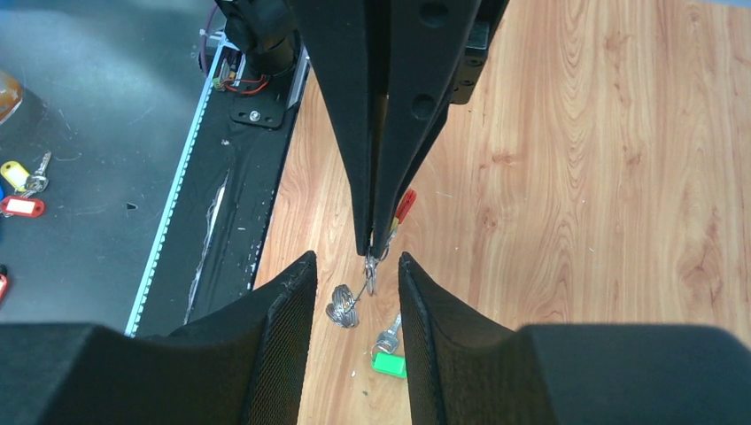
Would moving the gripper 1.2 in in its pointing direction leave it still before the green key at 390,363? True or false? true
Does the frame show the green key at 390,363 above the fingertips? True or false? False.
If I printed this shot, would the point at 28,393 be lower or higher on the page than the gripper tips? The point at 28,393 is lower in the shot.
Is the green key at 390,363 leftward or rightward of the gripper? It's right for the green key at 390,363.
